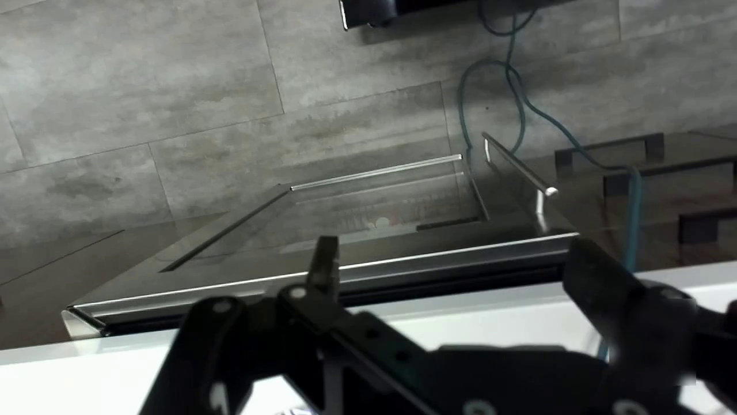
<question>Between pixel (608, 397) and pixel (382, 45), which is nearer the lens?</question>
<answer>pixel (608, 397)</answer>
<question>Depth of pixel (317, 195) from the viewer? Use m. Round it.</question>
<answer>1.08</answer>
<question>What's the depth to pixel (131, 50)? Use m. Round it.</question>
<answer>1.26</answer>
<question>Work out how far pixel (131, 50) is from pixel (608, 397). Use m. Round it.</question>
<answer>1.50</answer>
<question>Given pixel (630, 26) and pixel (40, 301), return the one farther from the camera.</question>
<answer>pixel (630, 26)</answer>
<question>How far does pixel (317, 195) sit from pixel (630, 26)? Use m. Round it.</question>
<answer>0.90</answer>
